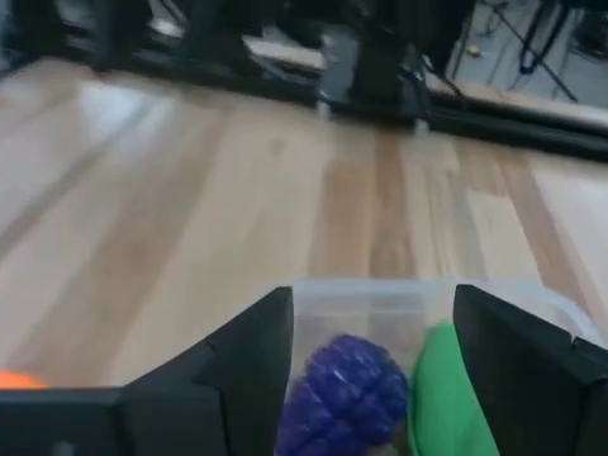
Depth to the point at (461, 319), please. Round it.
10 centimetres.

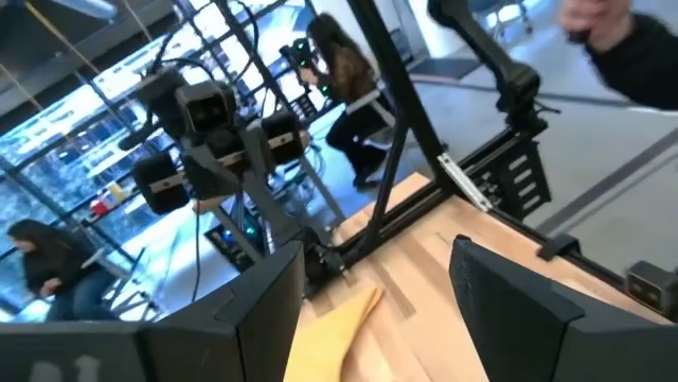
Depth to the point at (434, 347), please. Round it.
52 centimetres.

